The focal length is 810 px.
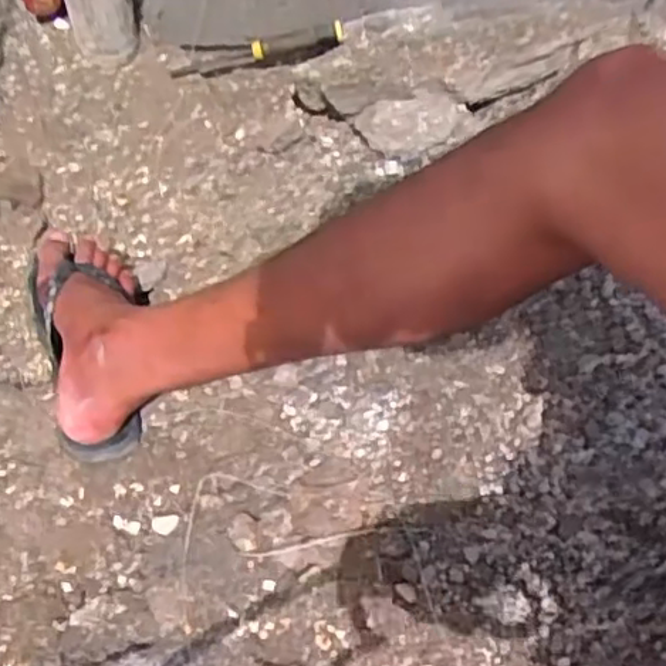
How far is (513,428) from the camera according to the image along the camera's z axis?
2.364ft

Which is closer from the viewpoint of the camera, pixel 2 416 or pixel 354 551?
pixel 354 551

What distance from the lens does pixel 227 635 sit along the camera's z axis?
1.971ft

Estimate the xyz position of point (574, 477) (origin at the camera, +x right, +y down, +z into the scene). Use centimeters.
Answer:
(19.8, 11.9, 68.9)

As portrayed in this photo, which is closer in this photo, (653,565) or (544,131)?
(544,131)

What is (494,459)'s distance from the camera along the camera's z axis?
697 millimetres

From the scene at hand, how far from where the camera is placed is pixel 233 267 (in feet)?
2.76

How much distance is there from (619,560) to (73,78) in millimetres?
899

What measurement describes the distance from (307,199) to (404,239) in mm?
394

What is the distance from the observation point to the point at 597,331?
790mm

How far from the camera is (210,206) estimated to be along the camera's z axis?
3.043 feet

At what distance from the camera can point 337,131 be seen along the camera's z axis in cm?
98.0

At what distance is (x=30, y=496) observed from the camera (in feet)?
2.21

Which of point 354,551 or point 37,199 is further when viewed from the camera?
point 37,199

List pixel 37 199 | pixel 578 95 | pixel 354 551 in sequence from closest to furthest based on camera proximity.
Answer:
pixel 578 95 → pixel 354 551 → pixel 37 199

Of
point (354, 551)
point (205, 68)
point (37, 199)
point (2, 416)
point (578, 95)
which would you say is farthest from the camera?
point (205, 68)

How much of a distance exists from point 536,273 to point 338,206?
0.41 metres

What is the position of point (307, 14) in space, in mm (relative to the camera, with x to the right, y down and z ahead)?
(-37, -452, 1150)

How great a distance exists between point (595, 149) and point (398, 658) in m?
0.38

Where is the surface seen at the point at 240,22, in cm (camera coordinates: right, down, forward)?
(-13.2, -44.3, 114.6)

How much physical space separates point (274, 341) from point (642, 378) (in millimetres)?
368

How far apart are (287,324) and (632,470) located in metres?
0.33

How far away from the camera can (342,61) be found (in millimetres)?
1038
